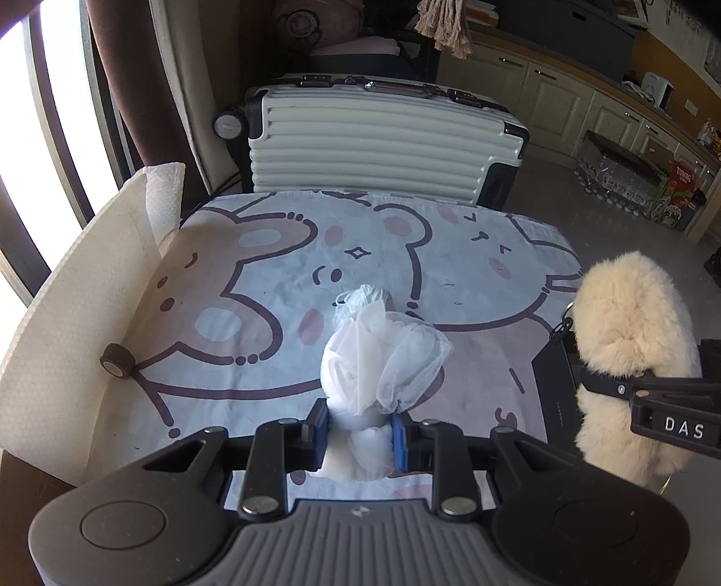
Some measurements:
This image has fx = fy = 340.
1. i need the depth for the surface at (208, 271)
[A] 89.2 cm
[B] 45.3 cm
B
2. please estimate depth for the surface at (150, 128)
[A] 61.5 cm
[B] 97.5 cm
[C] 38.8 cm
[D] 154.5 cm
C
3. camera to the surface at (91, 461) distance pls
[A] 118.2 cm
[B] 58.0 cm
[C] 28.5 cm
C
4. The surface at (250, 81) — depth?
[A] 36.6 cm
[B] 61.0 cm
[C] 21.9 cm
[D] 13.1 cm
B
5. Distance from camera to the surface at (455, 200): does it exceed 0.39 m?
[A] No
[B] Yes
B
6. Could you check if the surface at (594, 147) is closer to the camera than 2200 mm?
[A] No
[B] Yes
B
